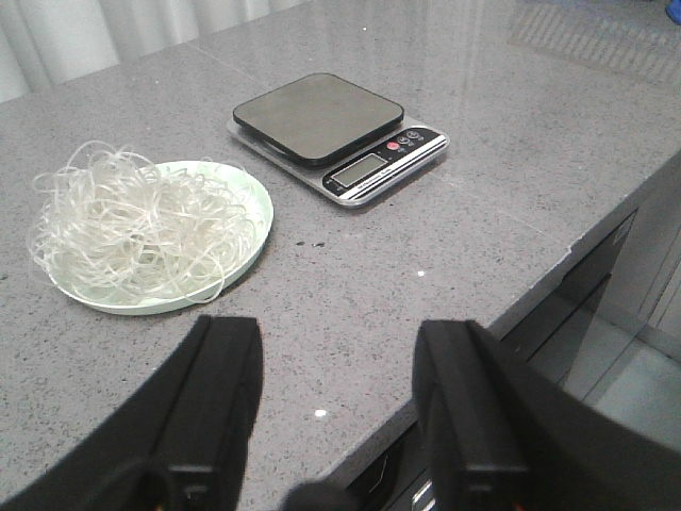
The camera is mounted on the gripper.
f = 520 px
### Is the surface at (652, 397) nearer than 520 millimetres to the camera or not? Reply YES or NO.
NO

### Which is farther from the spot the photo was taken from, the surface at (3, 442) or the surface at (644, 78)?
the surface at (644, 78)

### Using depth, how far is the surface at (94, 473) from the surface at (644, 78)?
around 726 millimetres

